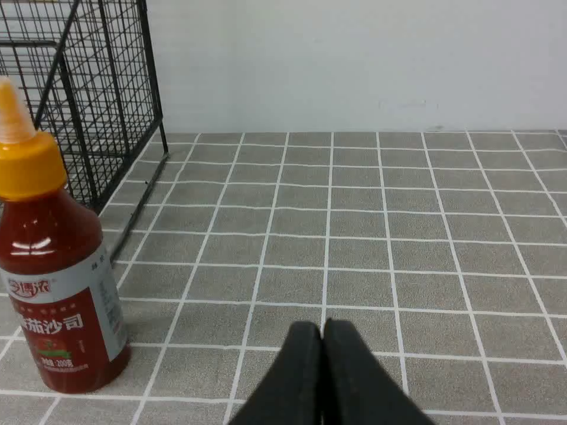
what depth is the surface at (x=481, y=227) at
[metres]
Approximately 0.431 metres.
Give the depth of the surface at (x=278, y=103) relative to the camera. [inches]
Approximately 22.6 inches.
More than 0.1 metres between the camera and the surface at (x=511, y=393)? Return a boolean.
True
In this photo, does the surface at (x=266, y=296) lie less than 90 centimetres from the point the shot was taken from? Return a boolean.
True
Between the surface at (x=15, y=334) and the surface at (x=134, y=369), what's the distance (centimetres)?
Approximately 8.8 centimetres.
